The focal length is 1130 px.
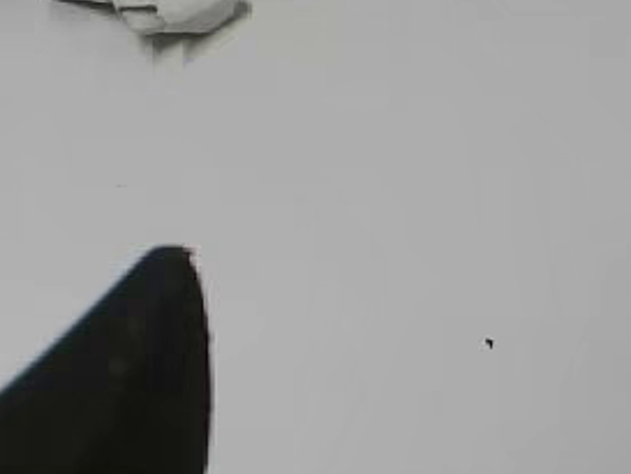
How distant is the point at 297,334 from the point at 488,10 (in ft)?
0.50

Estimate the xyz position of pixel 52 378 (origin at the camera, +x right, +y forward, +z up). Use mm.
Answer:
(-20, 95, -11)

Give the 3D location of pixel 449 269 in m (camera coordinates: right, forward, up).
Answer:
(0.044, 0.376, -0.011)

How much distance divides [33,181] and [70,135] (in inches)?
0.85

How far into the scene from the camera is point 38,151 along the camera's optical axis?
420 mm

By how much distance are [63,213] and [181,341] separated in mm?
304

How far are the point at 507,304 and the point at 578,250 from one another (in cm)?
3.1

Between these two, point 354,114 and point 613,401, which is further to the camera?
point 354,114

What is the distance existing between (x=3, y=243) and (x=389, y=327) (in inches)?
5.30

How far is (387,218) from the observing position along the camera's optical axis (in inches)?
15.33

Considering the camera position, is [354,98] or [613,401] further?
[354,98]

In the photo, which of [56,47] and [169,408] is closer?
[169,408]

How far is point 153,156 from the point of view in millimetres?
413

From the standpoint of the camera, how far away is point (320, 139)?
0.41 m

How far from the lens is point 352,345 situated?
1.203 feet

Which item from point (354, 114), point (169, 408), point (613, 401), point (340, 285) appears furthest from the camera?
point (354, 114)

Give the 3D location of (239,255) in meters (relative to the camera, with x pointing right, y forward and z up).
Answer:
(-0.025, 0.389, -0.006)

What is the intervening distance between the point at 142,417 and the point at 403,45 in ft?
1.12

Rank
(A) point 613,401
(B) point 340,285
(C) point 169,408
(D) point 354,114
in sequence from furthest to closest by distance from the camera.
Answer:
1. (D) point 354,114
2. (B) point 340,285
3. (A) point 613,401
4. (C) point 169,408

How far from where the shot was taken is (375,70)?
0.42m

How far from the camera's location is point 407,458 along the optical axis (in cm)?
34.7

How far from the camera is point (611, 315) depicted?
1.187ft

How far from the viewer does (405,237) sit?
1.261ft
